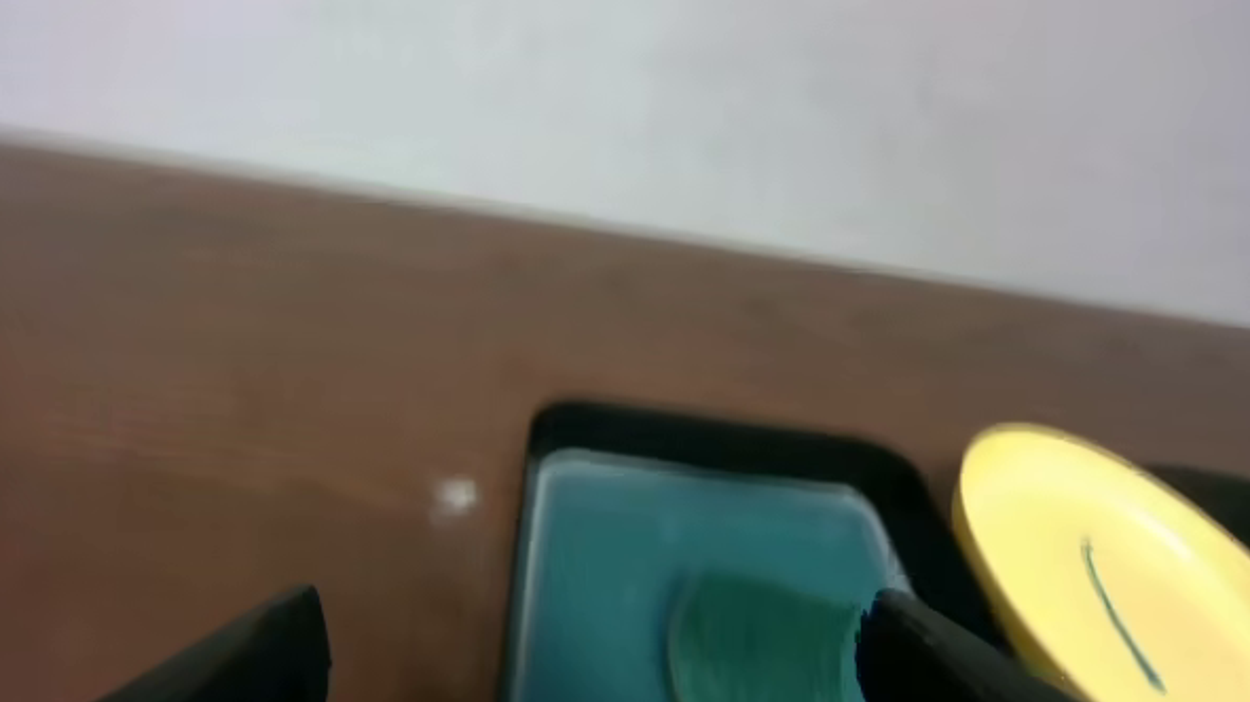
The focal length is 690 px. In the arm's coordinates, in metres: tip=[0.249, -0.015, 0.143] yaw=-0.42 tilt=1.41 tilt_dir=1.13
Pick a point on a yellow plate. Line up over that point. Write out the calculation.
Yellow plate: pixel (1124, 584)
Going straight down, the gripper lands: below the picture
Offset right in the picture ~ 0.275 m
Offset up in the picture ~ 0.148 m
Picture right, in the arm's axes = (cos(yaw), sin(yaw)) = (cos(-0.42), sin(-0.42)) = (0.913, -0.408)
Picture up, in the arm's axes = (-sin(yaw), cos(yaw)) = (0.408, 0.913)
Move = offset right * picture right + offset up * picture up = 0.275 * (0.913, -0.408) + 0.148 * (0.408, 0.913) = (0.311, 0.023) m
Target = tip + move = (0.249, -0.015) + (0.311, 0.023) = (0.560, 0.008) m
Distance to move = sqrt(0.311**2 + 0.023**2) = 0.312 m
Already lined up (within 0.02 m)? 0.312 >= 0.02, so no
